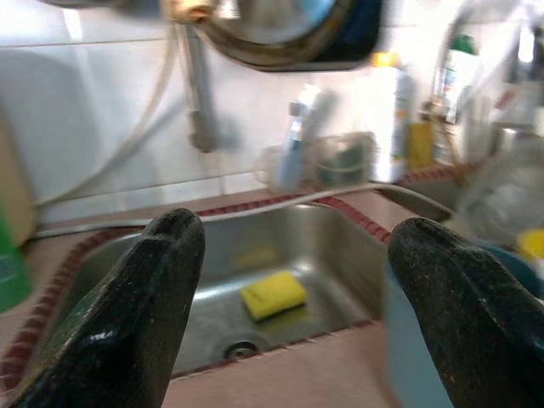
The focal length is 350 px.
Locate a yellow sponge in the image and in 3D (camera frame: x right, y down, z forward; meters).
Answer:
[273,293], at (-0.004, 0.148, 0.557)

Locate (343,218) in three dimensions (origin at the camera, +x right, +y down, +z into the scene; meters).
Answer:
(0.106, 0.025, 0.531)

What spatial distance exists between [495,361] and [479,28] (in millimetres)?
828

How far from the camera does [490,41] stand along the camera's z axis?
0.709 meters

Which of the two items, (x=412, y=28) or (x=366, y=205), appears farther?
(x=412, y=28)

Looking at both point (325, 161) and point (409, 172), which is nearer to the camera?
point (325, 161)

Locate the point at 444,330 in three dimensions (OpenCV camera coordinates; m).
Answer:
(0.037, 0.028, 0.075)

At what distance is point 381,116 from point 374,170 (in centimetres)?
9.7

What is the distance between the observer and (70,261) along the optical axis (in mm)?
444

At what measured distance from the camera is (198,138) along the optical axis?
526 millimetres

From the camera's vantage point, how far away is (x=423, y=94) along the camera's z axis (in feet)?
2.299

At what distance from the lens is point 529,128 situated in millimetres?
716

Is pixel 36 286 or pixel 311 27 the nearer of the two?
pixel 36 286

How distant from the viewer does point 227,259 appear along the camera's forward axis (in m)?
0.585

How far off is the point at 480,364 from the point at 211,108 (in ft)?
1.885

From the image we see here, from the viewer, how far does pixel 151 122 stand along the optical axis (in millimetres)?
563

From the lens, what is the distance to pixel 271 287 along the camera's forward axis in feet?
1.867

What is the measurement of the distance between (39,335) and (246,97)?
44.8 cm
